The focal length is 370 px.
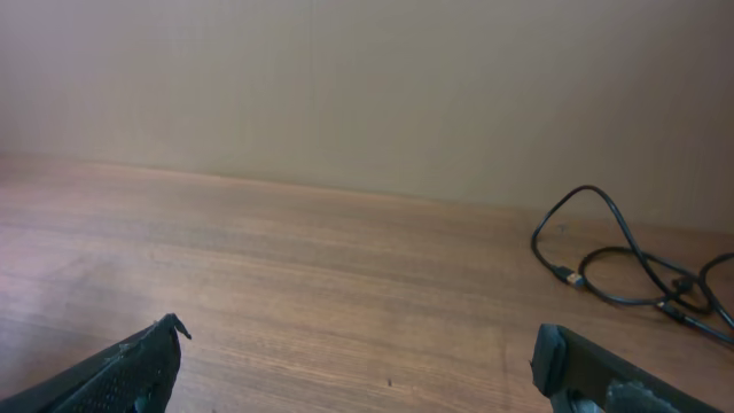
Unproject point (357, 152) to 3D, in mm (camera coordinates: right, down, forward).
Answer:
(-10, -90, 623)

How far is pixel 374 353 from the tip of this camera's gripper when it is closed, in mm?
252

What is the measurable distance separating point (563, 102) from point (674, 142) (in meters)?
0.17

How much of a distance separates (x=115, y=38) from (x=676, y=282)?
889 millimetres

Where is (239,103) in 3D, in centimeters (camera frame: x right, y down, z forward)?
(-21.0, -17.2, 62.7)

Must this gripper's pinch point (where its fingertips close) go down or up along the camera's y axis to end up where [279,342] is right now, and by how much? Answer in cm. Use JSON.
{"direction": "down", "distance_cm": 8.9}

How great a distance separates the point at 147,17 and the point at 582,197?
75.3cm

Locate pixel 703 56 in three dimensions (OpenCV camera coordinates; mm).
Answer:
(442, -194, 479)

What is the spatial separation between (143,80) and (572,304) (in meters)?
0.73

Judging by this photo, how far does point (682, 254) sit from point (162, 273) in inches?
26.15

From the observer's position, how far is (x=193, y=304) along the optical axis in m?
0.38

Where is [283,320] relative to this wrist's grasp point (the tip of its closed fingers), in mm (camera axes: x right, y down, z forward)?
(-77, 76, 265)

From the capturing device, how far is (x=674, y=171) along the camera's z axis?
0.54 m

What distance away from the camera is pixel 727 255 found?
47.7 cm

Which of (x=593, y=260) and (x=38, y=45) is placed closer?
(x=593, y=260)

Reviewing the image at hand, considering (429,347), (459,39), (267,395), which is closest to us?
(267,395)

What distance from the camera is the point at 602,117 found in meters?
0.53

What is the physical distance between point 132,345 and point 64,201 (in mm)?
649

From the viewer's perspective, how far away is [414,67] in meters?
0.55

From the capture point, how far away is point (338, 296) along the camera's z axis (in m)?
0.40

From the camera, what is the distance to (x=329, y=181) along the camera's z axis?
0.66 meters

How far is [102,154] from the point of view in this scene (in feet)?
2.37

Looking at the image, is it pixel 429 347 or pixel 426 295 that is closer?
pixel 429 347

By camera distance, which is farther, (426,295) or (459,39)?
(459,39)

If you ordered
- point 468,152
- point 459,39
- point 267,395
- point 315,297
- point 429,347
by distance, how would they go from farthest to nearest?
1. point 468,152
2. point 459,39
3. point 315,297
4. point 429,347
5. point 267,395

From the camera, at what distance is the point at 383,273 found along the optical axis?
0.44 m

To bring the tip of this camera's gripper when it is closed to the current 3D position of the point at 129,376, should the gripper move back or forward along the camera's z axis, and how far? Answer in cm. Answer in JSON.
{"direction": "back", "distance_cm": 2.0}
